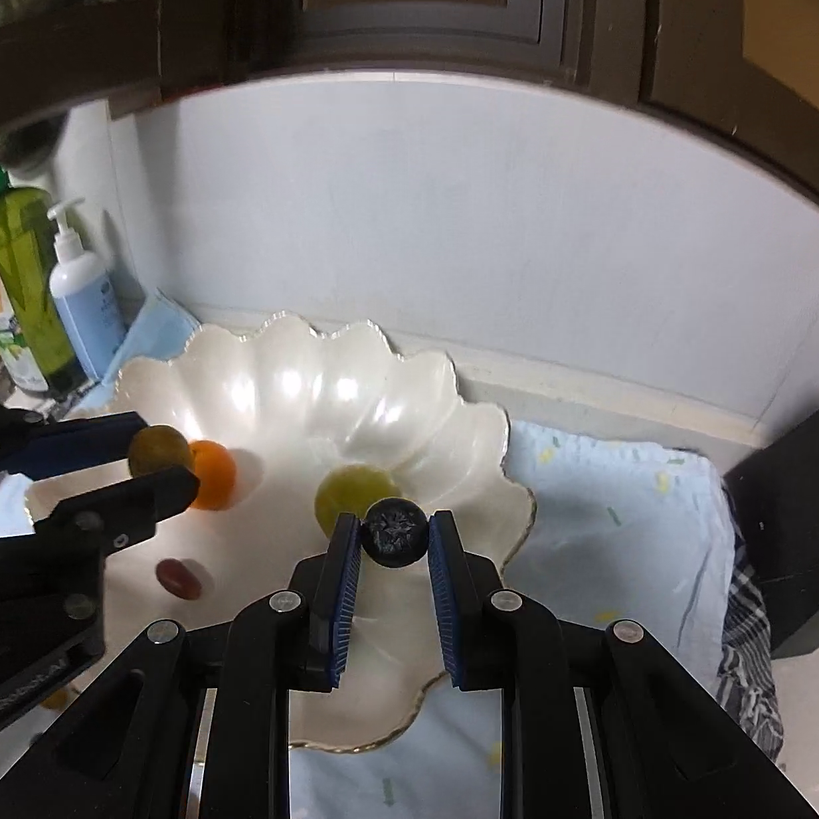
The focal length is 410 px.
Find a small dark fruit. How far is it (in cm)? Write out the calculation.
Pixel: (394, 531)
Endpoints: (391, 568), (398, 497)
Apparent span = √((398 − 391)² + (568 − 497)²) = 71 px
True span ≈ 2.2 cm
Depth = focal length × true span ÷ apparent span = 410 × 2.2 ÷ 71 = 12.7 cm
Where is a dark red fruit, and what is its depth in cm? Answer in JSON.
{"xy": [179, 577], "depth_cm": 19.3}
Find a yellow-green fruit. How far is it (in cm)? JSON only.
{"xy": [352, 487], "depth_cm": 21.0}
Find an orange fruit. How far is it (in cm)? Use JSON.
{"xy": [212, 465], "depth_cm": 23.0}
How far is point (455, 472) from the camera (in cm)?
23.4
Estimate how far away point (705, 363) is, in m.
0.242
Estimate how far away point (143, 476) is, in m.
0.110
